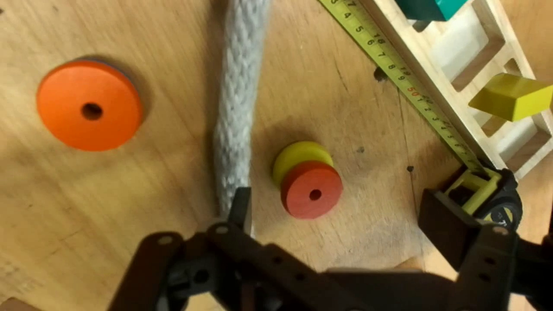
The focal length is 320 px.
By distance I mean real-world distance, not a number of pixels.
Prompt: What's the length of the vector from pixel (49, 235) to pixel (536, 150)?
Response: About 32.2 centimetres.

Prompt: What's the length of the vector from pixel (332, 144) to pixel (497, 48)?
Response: About 11.2 centimetres.

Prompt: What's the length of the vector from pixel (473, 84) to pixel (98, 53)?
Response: About 20.2 centimetres.

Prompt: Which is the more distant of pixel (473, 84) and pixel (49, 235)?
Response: Pixel (473, 84).

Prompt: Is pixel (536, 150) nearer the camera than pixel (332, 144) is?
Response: No.

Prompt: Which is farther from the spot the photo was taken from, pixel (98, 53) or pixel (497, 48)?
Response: Pixel (497, 48).

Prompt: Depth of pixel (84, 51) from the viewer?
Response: About 13.3 centimetres.

